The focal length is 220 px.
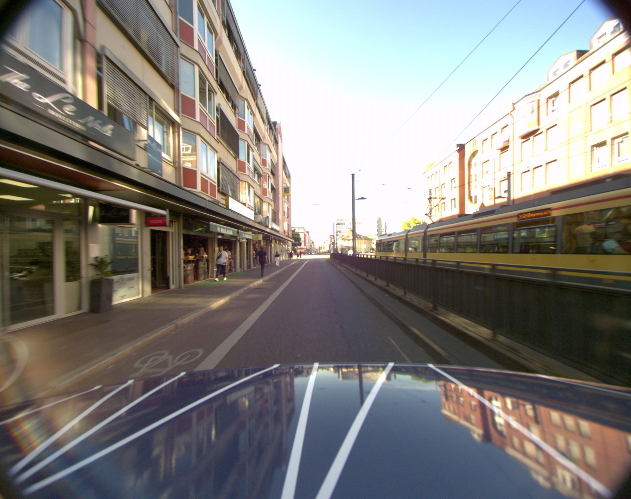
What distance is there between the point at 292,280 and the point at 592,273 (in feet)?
37.3

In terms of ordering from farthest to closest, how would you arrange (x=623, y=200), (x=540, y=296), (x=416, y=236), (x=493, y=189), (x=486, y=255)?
(x=493, y=189)
(x=416, y=236)
(x=486, y=255)
(x=540, y=296)
(x=623, y=200)

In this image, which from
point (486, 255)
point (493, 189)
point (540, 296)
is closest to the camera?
point (540, 296)

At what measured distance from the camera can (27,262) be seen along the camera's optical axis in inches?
275

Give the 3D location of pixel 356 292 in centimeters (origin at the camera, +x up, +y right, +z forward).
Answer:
(-153, 149, 840)

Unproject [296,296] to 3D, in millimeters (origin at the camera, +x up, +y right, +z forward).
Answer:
(-1668, -753, 8335)

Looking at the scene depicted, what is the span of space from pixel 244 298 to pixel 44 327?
15.6 ft

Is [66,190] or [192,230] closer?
[66,190]

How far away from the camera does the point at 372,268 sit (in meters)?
8.83

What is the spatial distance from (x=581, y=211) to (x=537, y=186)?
22068mm

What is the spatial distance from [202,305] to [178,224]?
3.77 m

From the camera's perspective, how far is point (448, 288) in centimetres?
368

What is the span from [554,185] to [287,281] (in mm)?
26214

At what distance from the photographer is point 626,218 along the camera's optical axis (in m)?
7.27

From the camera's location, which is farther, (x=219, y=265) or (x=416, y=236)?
(x=416, y=236)

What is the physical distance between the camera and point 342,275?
1352 centimetres

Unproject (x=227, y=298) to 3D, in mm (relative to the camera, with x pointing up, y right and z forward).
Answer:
(-1638, -3173, 7886)

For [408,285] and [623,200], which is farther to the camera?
[623,200]

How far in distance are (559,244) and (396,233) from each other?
16.0 meters

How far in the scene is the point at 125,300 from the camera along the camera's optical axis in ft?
21.1

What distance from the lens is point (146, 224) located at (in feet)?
23.0

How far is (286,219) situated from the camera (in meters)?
36.3

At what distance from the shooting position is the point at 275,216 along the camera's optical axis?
91.9 ft
